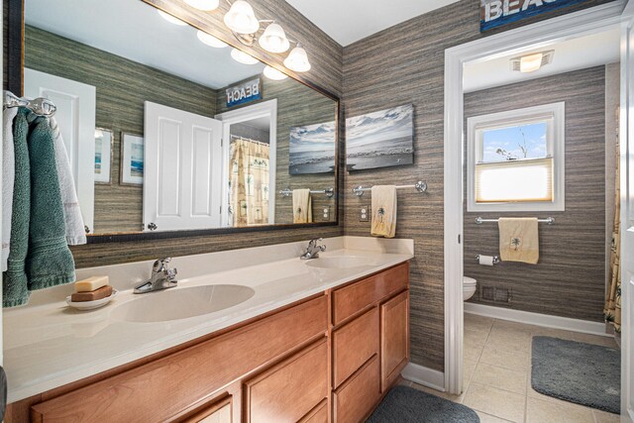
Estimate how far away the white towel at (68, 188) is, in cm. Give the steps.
Endpoints: (54, 117), (73, 245)
Actual span ~ 32.1 cm
Span in the image = sqrt((73 - 54)**2 + (245 - 117)**2) = 129 px
Focal length ~ 310 px
Distance from the camera = focal length * actual span / span in the image = 310 * 32.1 / 129 = 77.1 cm
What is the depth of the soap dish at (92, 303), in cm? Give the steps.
Endpoints: (66, 303), (117, 293)
Actual span ~ 15.0 cm
Span in the image = sqrt((117 - 66)**2 + (303 - 293)**2) = 52 px
Distance from the camera = focal length * actual span / span in the image = 310 * 15.0 / 52 = 89.4 cm
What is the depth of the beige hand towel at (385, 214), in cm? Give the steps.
Endpoints: (384, 185), (384, 237)
Actual span ~ 35.0 cm
Span in the image = 237 - 185 = 52 px
Distance from the camera = focal length * actual span / span in the image = 310 * 35.0 / 52 = 208.7 cm
